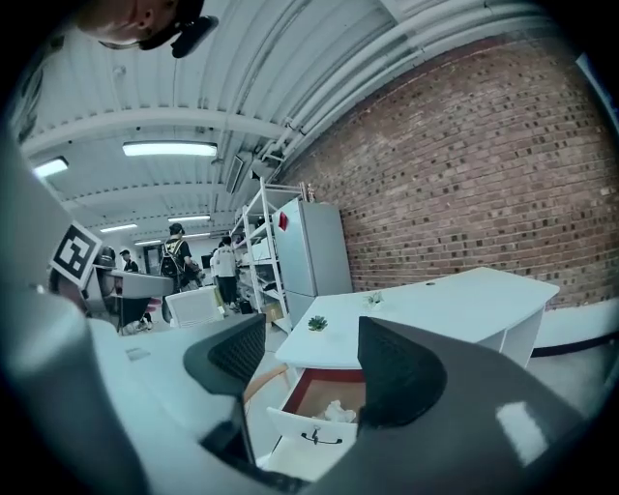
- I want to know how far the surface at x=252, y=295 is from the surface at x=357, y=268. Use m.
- Best guess: 1.80m.
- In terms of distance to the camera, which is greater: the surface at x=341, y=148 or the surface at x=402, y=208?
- My answer is the surface at x=341, y=148.
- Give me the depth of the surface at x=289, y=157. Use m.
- 2.00m, roughly.
